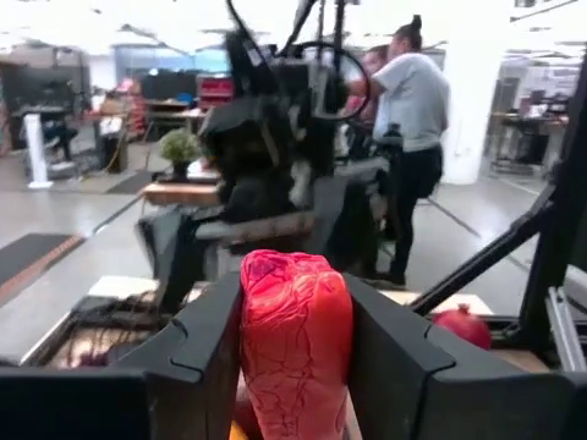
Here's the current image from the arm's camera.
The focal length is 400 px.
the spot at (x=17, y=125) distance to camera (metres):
5.04
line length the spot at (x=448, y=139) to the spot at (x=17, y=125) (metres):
5.69
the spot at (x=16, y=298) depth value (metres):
2.26
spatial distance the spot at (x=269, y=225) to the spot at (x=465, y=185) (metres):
5.54
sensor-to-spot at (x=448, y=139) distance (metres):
5.16
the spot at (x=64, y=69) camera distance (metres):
4.93
